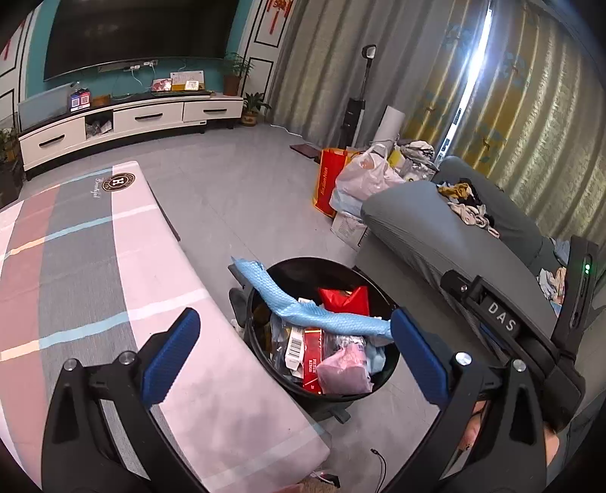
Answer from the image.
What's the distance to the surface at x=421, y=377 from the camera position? Close to 70 mm.
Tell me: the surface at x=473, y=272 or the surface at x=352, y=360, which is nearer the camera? Looks like the surface at x=352, y=360.
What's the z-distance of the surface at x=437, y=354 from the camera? Looks like 66 mm.
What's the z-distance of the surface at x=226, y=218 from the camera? Depth: 1057 mm.
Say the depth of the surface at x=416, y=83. Its depth is about 1317 mm.
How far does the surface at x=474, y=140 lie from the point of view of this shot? Depth: 1185 mm.
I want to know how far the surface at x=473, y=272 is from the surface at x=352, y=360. ~550 mm
